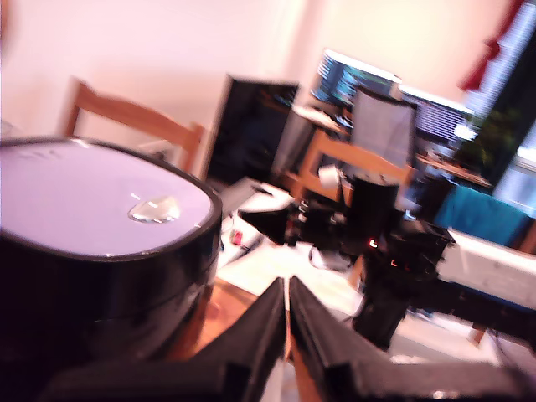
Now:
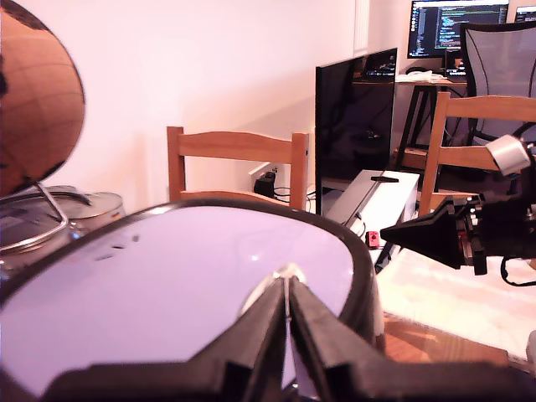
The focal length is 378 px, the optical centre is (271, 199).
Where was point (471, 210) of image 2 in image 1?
[299, 209]
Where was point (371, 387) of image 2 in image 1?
on the gripper
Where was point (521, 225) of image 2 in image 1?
[326, 229]
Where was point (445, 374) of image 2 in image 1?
on the gripper
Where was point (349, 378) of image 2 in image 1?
on the gripper
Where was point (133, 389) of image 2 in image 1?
on the gripper
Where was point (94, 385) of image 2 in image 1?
on the gripper
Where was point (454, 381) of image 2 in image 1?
on the gripper
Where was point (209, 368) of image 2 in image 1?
on the gripper
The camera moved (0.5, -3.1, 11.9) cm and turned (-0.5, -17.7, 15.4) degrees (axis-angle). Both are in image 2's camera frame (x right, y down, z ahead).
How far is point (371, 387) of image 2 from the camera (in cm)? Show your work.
Match in image 1: it moves with the camera, so can't triangulate
Estimated depth ≈ 5.2 cm
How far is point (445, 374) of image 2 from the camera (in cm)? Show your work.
Match in image 1: it moves with the camera, so can't triangulate
Estimated depth ≈ 5.4 cm
